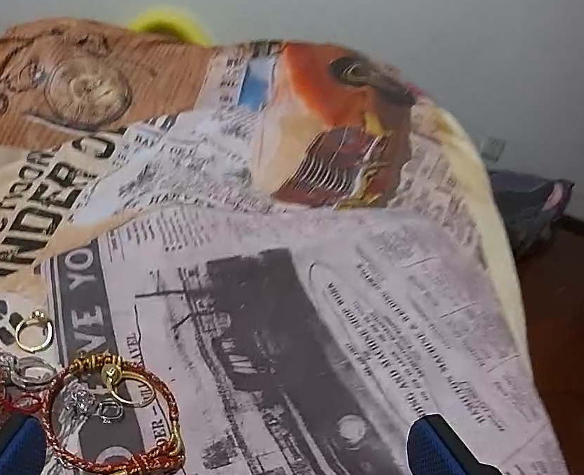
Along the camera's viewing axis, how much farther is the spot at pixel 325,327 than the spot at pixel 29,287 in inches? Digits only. 1.6
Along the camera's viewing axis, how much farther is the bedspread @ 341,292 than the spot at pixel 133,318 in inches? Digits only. 2.4
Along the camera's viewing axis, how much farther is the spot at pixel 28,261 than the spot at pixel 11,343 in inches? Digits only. 3.6
